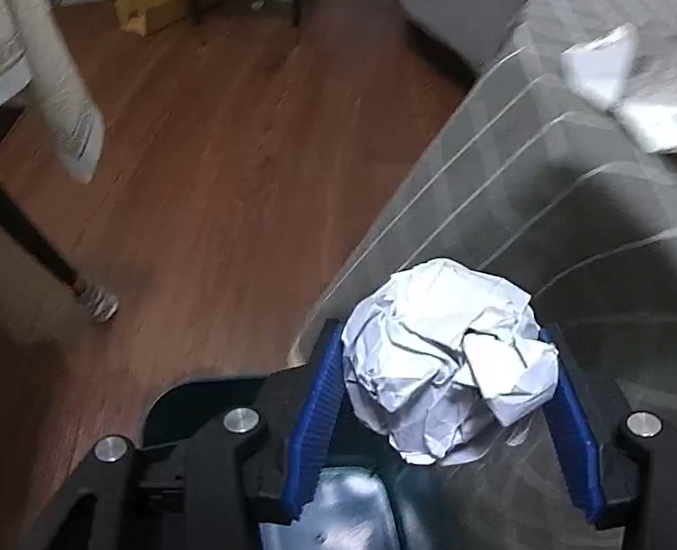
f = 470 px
Input: What's the distance from my viewpoint to the spot at pixel (x=76, y=402), in m?
Output: 0.624 meters
Input: closer to camera: the spot at pixel (x=114, y=380) or the spot at pixel (x=273, y=7)?
Output: The spot at pixel (x=114, y=380)
Input: Tell me which of the spot at pixel (x=159, y=109) and the spot at pixel (x=377, y=36) is more distant from the lens.
Output: The spot at pixel (x=377, y=36)
Input: Find the depth of the spot at pixel (x=82, y=187). Answer in m.
Output: 0.889 meters
Input: the depth at the spot at pixel (x=237, y=133), in m?
Output: 0.983 meters
Input: distance from the spot at pixel (x=159, y=109) to the spot at pixel (x=114, y=380), in m?
Output: 0.691 meters
